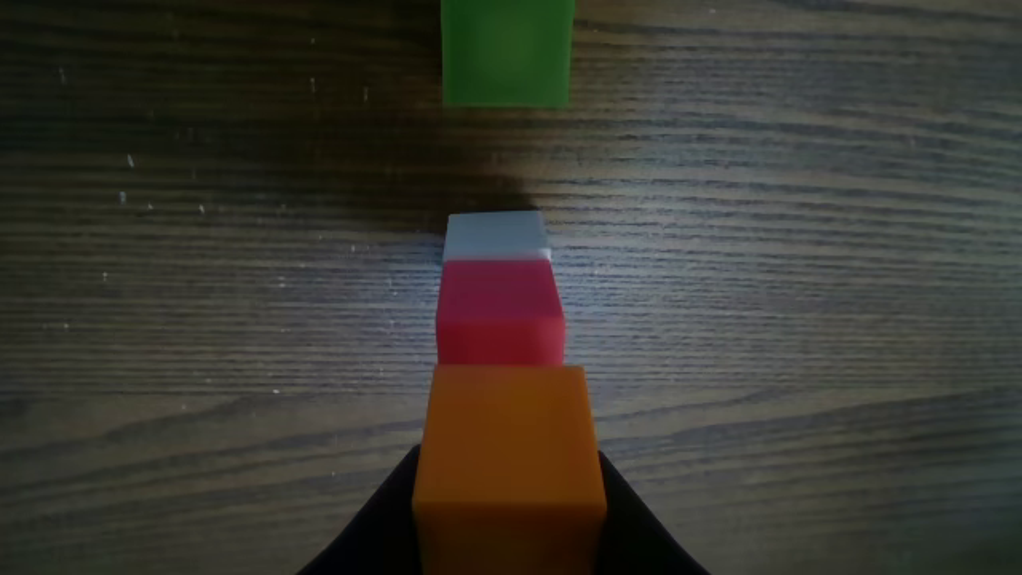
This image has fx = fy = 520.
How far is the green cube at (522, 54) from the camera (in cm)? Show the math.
Actual span ≈ 2.5 cm
Edges: (443, 54), (569, 54)
Apparent span = 569 - 443 = 126 px
Depth = focal length · actual span / apparent span = 520 · 2.5 / 126 = 10.3 cm
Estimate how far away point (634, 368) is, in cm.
17.4
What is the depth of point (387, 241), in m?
0.148
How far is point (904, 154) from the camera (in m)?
0.142
